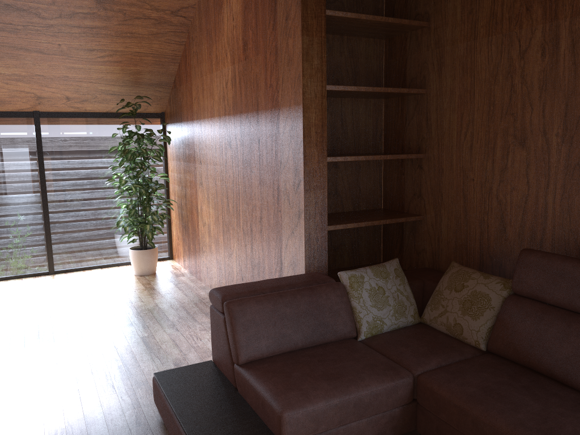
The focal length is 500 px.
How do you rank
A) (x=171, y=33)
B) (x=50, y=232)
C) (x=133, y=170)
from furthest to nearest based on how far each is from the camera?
(x=50, y=232) > (x=133, y=170) > (x=171, y=33)

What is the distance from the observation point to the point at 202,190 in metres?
4.27

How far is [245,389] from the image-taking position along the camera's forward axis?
208cm

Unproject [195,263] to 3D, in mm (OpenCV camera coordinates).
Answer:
(-951, 396, 4657)

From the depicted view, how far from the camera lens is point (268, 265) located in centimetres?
318

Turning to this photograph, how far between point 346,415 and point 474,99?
174 centimetres

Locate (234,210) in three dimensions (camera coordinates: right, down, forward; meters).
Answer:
(-0.46, -0.07, 3.63)

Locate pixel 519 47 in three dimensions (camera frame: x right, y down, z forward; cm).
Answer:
(106, -83, 240)

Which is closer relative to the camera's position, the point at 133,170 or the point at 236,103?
the point at 236,103

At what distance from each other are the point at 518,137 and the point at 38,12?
3.38 metres

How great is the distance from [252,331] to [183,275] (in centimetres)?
273

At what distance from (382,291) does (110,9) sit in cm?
297

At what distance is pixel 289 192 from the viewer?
9.26ft

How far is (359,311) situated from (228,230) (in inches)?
63.4

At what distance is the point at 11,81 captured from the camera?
4.22 metres

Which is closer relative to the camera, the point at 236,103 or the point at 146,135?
the point at 236,103

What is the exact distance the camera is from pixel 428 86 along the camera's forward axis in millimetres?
2962

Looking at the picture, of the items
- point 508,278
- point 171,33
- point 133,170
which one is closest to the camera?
point 508,278

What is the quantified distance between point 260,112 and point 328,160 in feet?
2.08

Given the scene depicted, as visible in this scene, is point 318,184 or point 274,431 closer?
point 274,431

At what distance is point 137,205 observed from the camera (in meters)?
4.80

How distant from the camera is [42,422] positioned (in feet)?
7.52

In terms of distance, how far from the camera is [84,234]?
501 centimetres
